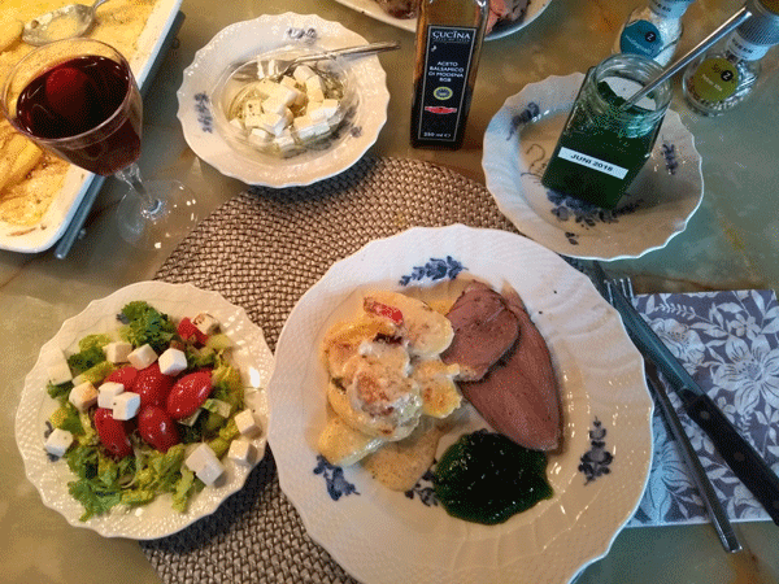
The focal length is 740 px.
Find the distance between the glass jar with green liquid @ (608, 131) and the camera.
Somewhere near 48.4 cm.
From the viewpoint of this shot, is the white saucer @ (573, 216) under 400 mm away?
No
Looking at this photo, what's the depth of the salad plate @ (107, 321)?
That's 50.1 cm.
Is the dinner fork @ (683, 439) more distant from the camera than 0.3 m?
Yes
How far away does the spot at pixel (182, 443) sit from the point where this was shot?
Close to 47.2 cm.
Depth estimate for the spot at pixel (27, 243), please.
Approximately 50.9 cm.
